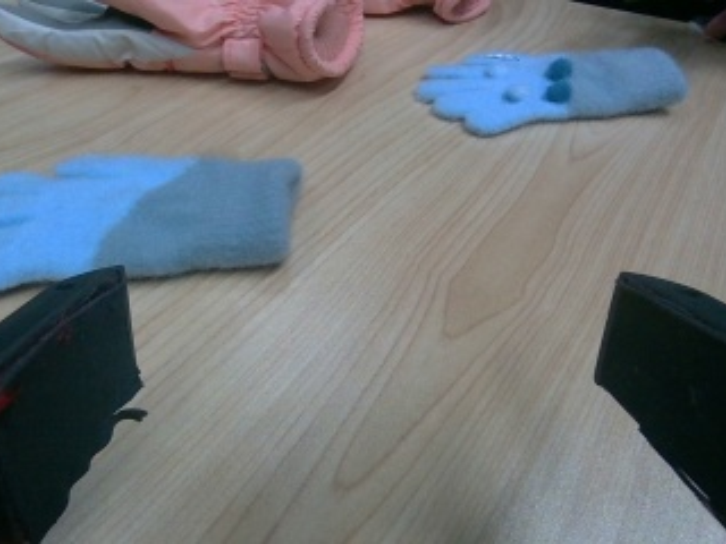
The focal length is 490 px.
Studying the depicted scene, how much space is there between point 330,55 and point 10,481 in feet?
0.835

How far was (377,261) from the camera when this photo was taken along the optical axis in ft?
0.590

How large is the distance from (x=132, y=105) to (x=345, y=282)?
0.173 metres

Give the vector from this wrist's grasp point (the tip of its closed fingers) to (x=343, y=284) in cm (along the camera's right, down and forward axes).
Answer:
(-0.6, -0.3, 5.7)

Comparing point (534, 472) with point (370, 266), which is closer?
point (534, 472)

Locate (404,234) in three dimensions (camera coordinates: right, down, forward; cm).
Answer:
(1.6, -1.4, 19.1)

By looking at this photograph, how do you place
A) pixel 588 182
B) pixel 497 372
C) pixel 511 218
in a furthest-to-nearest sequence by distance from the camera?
pixel 588 182
pixel 511 218
pixel 497 372

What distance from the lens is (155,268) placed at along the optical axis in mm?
163

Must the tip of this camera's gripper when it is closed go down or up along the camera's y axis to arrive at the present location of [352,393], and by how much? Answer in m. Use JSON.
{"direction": "down", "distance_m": 0.027}

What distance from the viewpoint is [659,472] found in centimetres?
13.1

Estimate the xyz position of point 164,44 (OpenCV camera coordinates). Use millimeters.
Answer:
(-110, -126, 263)

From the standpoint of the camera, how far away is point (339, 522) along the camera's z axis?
115 mm

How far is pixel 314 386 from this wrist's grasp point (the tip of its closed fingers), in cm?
3.9

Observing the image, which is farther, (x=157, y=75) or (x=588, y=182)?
(x=157, y=75)

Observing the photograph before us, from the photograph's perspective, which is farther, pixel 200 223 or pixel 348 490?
pixel 200 223

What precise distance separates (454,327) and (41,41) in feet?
0.908

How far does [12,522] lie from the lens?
0.058 m

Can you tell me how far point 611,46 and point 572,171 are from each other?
172mm

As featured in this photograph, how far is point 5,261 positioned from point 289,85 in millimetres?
180

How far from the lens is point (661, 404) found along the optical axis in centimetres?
8.2

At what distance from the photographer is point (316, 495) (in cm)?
11.9

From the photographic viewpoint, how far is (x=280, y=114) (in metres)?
0.254

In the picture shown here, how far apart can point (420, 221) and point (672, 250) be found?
94 millimetres

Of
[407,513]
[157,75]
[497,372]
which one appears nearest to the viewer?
[407,513]

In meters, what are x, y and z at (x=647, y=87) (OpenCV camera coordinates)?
(0.145, -0.095, 0.263)

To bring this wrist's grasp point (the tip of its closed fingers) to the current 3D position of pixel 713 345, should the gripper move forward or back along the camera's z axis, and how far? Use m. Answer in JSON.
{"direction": "back", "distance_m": 0.042}

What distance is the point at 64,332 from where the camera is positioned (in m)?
0.068
